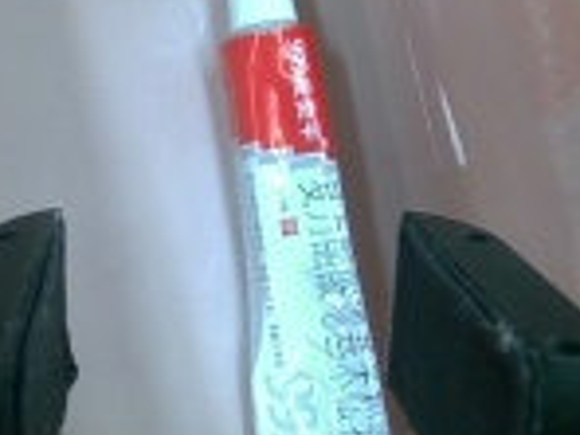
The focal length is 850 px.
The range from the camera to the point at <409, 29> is 21 centimeters.
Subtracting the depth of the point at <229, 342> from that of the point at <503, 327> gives -12 centimeters.
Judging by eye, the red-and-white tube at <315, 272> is 18 centimeters from the camera.
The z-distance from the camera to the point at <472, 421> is 8 centimeters.
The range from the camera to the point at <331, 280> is 19 centimeters.
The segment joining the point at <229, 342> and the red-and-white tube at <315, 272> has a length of 3 centimeters.
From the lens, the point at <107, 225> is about 19 centimeters away.
